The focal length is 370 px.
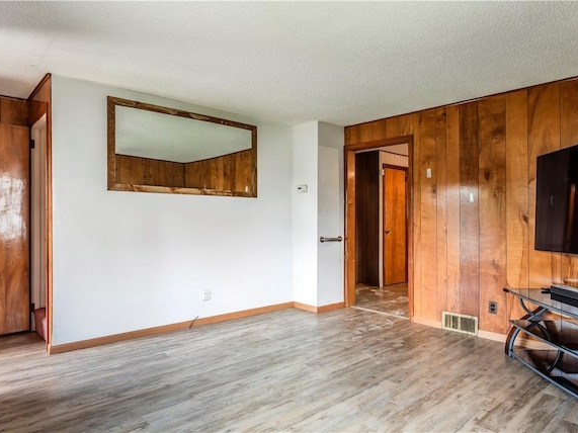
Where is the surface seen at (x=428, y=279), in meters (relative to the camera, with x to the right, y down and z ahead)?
(1.62, 0.73, 4.25)

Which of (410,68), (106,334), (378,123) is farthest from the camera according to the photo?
(378,123)

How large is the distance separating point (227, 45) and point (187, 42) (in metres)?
0.28

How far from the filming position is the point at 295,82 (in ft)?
11.2

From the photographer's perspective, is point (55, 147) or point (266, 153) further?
point (266, 153)

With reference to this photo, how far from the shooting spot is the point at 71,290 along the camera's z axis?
3421 millimetres

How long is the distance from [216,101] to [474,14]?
2668mm

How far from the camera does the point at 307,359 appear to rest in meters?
3.19

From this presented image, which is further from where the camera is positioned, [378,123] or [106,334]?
[378,123]

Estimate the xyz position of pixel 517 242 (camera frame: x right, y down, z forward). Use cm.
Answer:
(222, 25, 354)

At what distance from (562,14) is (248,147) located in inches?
132

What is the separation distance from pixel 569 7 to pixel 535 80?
1.30 meters

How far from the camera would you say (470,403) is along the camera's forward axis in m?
2.42

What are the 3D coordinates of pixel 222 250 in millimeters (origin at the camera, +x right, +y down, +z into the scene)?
(-800, 406, 4449)

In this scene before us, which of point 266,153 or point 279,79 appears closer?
point 279,79

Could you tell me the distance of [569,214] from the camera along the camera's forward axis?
9.48 ft

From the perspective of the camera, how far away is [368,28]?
2.40 m

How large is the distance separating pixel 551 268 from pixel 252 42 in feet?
10.6

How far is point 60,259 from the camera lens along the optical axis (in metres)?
3.37

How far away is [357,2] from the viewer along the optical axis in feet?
6.89

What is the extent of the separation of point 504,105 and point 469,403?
2.80m

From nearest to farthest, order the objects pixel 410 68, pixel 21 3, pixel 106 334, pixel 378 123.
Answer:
pixel 21 3, pixel 410 68, pixel 106 334, pixel 378 123

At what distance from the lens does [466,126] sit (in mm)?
3923
